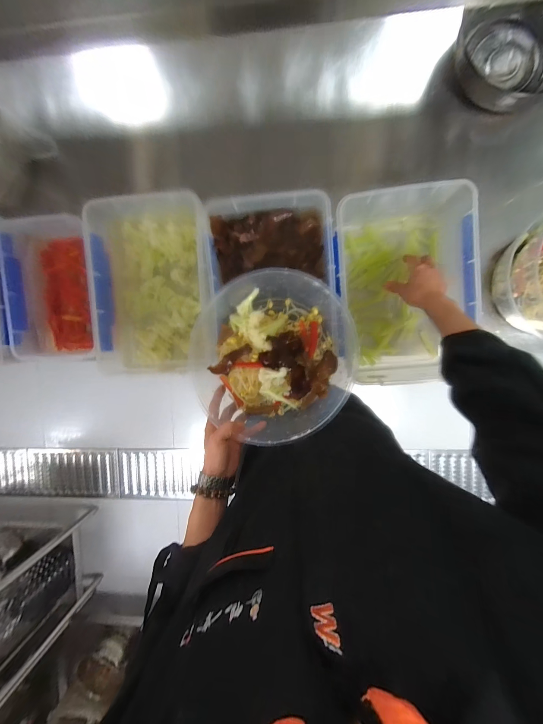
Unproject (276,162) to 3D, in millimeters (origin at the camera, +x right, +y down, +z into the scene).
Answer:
(11, -465, 634)

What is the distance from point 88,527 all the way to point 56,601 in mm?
356

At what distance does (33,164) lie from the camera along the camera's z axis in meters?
0.670

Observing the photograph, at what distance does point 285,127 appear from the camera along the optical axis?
609 millimetres

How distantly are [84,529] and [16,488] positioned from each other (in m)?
0.557

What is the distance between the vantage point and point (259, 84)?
2.001ft

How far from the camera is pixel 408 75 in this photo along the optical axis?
592mm

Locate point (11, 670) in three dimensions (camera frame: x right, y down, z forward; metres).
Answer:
(-1.250, 1.487, 1.312)

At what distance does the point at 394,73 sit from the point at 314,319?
59.0cm

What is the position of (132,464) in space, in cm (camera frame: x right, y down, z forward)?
(-81.0, 60.1, 159.2)

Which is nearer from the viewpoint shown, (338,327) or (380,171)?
(338,327)

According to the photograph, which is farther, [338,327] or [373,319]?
[373,319]

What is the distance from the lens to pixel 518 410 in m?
0.319

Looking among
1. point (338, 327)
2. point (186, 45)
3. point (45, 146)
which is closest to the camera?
point (338, 327)

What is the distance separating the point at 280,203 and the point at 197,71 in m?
0.399

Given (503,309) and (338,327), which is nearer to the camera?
(338,327)

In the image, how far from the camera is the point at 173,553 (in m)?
0.430

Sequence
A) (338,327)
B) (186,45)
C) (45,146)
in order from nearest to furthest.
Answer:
1. (338,327)
2. (186,45)
3. (45,146)

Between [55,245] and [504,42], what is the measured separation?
3.579 ft

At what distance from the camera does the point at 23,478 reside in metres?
1.680

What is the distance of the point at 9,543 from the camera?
58.40 inches

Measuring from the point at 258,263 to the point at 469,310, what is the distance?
0.425m

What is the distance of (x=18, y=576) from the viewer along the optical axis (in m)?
1.228
